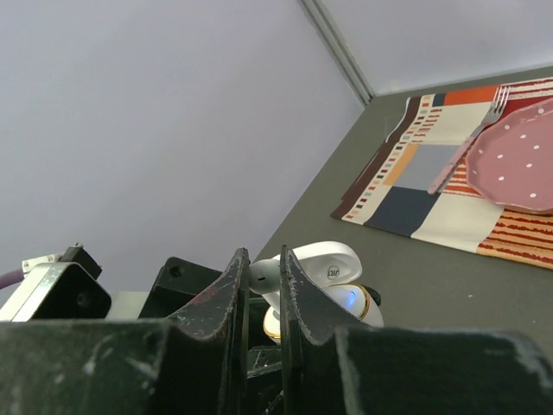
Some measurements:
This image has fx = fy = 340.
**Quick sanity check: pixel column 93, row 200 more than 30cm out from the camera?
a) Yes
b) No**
a

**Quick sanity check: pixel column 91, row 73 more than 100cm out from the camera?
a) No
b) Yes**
a

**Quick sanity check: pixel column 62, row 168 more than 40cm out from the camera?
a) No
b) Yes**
b

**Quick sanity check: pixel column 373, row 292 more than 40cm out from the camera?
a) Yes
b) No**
b

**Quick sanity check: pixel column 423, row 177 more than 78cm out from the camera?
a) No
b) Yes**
a

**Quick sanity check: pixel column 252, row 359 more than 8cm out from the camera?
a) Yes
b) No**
a

